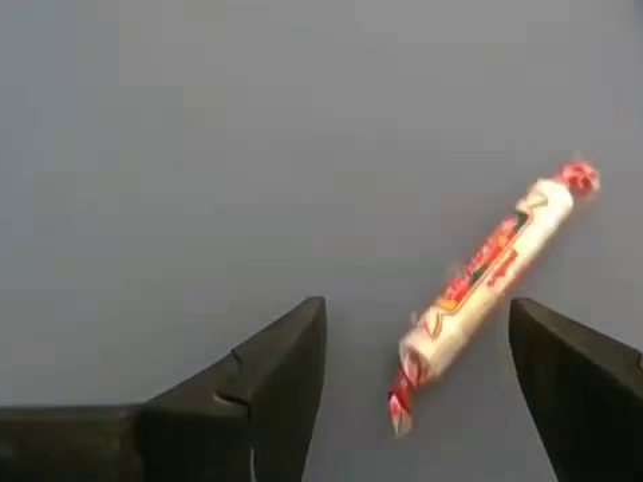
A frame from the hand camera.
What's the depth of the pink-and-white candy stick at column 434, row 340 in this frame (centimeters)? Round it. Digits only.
10
